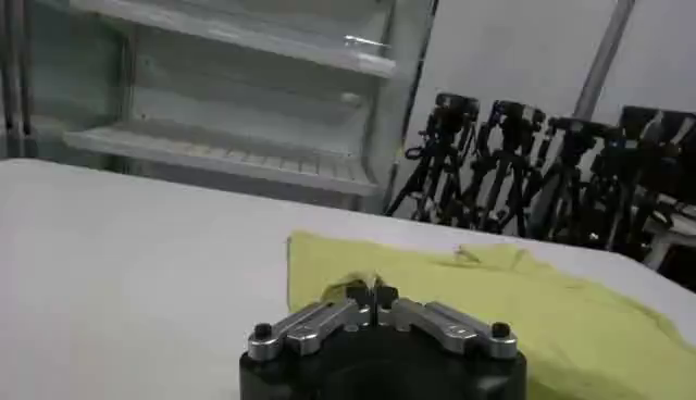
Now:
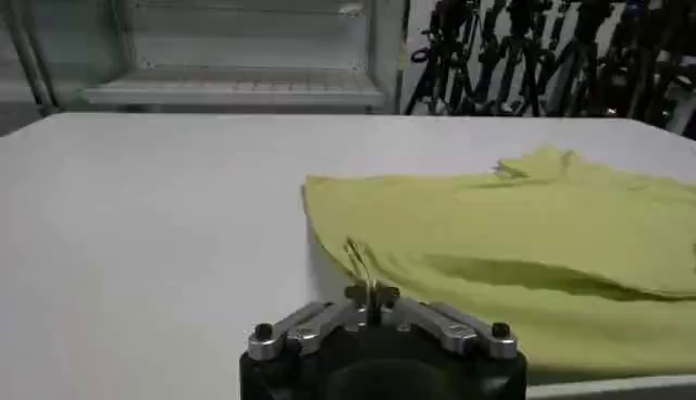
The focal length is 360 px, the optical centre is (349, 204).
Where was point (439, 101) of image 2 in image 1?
[429, 199]
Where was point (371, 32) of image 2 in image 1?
[370, 124]
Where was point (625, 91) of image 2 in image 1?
[606, 218]
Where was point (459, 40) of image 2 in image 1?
[454, 146]
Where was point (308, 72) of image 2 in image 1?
[302, 150]
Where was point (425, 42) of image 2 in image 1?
[420, 142]
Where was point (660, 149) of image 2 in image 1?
[659, 295]
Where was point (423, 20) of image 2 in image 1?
[421, 122]
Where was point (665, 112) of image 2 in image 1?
[643, 244]
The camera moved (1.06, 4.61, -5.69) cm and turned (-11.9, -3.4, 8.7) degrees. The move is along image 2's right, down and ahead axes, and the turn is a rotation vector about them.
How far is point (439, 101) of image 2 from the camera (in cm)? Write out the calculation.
Match in image 1: (429, 199)
Lens distortion: small
Without the rotation = (429, 199) rotated by (11.9, 3.4, -8.7) degrees = (447, 108)
Shift in x = 447 - 439 = 8 px, too small to triangulate
Estimated depth ≈ 128.9 cm
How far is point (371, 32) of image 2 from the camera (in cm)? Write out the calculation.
Match in image 1: (370, 124)
Lens distortion: small
Without the rotation = (370, 124) rotated by (11.9, 3.4, -8.7) degrees = (375, 36)
Shift in x = 375 - 371 = 4 px, too small to triangulate
Estimated depth ≈ 139.1 cm
